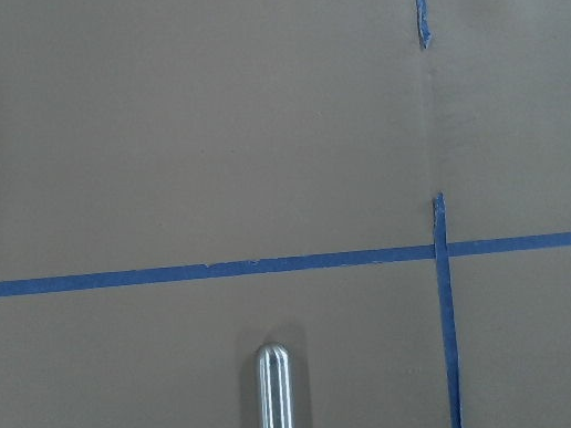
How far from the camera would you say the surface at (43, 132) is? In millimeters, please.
Around 337 mm.
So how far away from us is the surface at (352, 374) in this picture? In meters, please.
Around 0.362 m.
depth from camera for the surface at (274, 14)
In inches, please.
Around 14.3 in.
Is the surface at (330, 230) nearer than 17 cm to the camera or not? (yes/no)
No.
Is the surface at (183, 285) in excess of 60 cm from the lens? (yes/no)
No.
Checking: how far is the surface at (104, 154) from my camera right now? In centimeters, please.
Around 34.2 cm.
